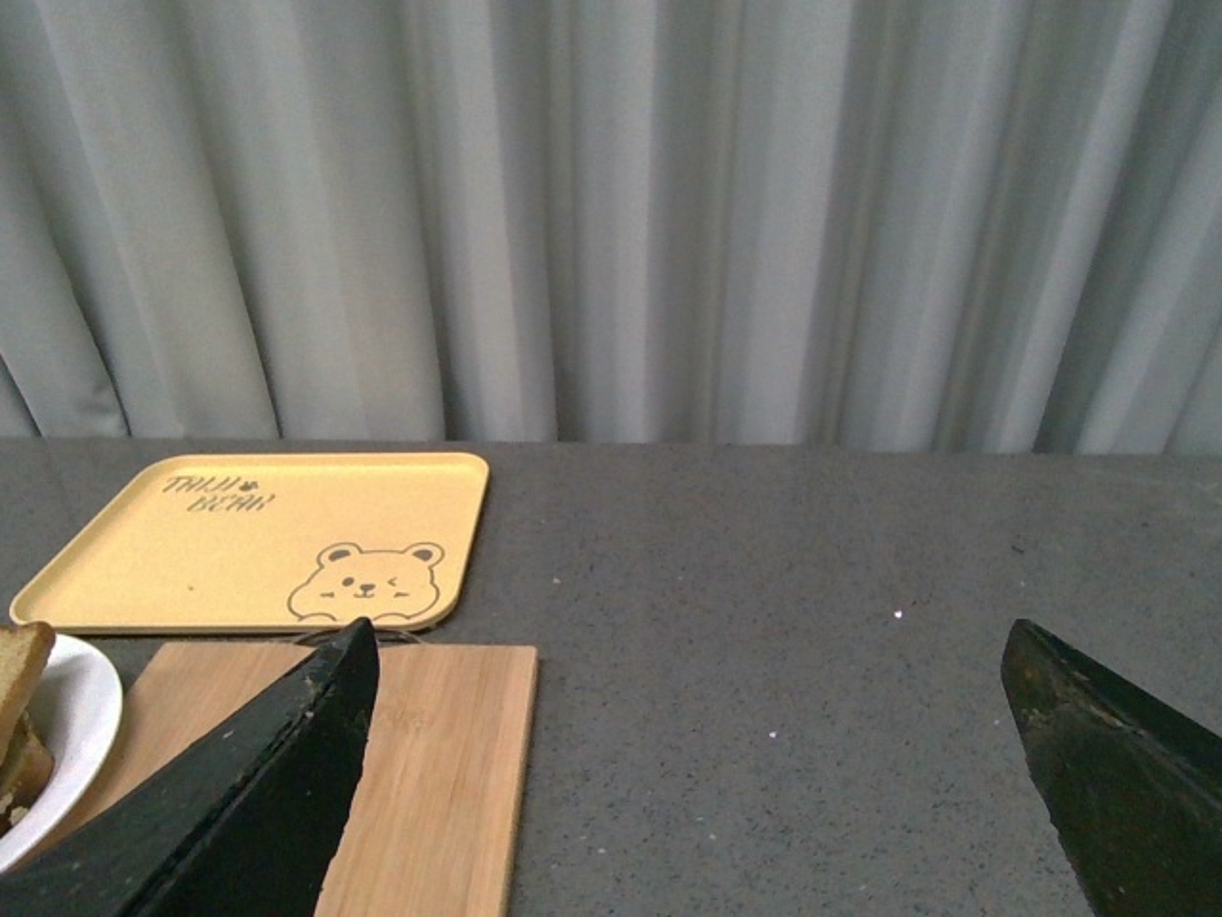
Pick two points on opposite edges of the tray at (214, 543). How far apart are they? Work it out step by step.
Actual size ≈ 30.9 cm
Edge pixels: (67, 545), (471, 541)
Size in pixels = √((471 - 67)² + (545 - 541)²) = 404 px
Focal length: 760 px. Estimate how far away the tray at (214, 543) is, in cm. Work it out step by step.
Distance from the camera = focal length · actual size / size in pixels = 760 · 30.9 / 404 = 58.1 cm
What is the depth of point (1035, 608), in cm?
52.6
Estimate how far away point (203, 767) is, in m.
0.071
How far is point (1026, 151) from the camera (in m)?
0.622
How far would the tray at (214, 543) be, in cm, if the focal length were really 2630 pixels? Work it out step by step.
Distance from the camera = focal length · actual size / size in pixels = 2630 · 30.9 / 404 = 201.2 cm
